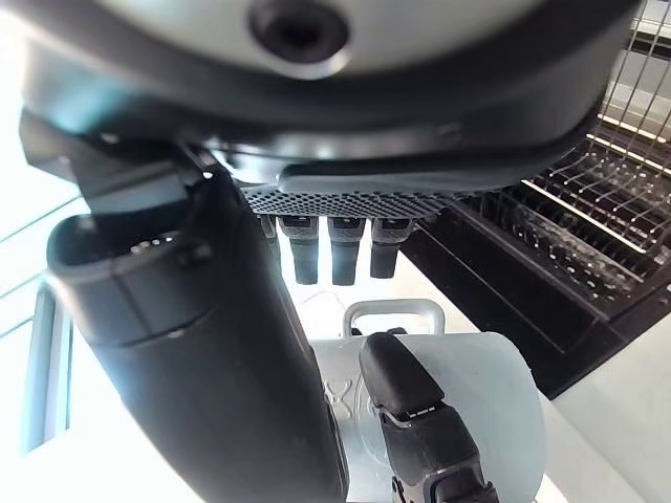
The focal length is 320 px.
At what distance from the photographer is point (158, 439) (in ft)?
0.198

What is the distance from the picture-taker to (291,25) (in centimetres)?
4.0

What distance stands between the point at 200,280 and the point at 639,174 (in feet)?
1.823

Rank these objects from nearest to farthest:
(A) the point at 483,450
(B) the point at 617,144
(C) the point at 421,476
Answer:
(C) the point at 421,476 → (A) the point at 483,450 → (B) the point at 617,144

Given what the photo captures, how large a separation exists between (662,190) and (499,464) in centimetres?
45.6

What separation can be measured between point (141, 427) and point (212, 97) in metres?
0.059

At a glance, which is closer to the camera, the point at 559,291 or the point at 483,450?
the point at 483,450

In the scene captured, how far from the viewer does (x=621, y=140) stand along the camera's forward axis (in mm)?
430

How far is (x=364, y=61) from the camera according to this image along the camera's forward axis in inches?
1.72

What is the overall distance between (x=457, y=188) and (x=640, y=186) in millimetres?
499

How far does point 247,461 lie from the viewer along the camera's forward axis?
0.224 feet

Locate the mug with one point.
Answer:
(491, 390)

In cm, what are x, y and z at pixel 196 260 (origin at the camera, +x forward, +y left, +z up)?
(5.2, 2.3, 0.0)

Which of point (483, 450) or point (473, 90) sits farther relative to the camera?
point (483, 450)

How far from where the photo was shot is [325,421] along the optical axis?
86 mm

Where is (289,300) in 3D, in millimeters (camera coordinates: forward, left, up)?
(75, 11, -9)

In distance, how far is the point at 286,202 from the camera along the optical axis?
8.4cm

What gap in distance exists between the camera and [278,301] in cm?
6.8
